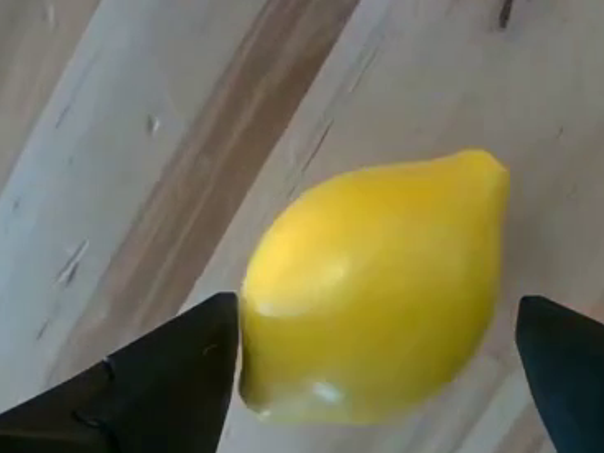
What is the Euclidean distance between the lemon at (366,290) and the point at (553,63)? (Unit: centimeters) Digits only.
7.4
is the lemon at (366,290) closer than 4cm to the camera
No.
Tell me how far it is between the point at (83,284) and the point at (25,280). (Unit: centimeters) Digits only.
1.2
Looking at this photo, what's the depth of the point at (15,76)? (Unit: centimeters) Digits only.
11.0
